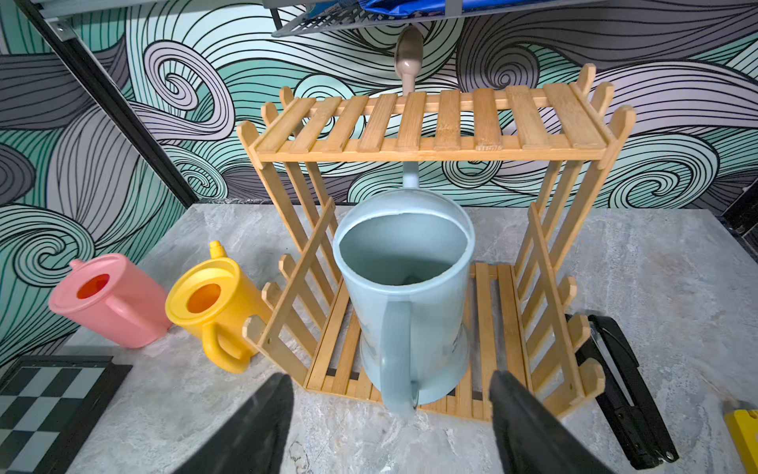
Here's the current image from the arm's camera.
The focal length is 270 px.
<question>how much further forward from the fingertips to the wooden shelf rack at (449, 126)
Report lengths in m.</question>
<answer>The remaining forward travel before the fingers are even with the wooden shelf rack at (449, 126) is 0.175m.</answer>
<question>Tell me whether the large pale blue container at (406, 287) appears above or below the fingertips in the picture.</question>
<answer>In the picture, the large pale blue container at (406, 287) is above the fingertips.</answer>
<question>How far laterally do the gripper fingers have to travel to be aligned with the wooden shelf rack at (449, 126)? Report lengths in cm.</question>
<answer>For the fingers to line up with the wooden shelf rack at (449, 126), the hand should shift 5.1cm to the right.</answer>
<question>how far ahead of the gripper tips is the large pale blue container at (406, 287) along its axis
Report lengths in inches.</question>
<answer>Moving straight along its axis, the tool tip reaches the level of the large pale blue container at (406, 287) after 3.8in.</answer>
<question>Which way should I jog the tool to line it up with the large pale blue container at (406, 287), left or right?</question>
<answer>To center on the large pale blue container at (406, 287), the arm must translate right.</answer>
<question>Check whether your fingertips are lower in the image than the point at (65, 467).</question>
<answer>No.</answer>
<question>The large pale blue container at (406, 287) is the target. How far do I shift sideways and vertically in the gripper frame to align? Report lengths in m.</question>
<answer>In the gripper's frame, pointing the fingers straight at the large pale blue container at (406, 287) calls for a shift of 0.014m to the right and 0.032m down.</answer>
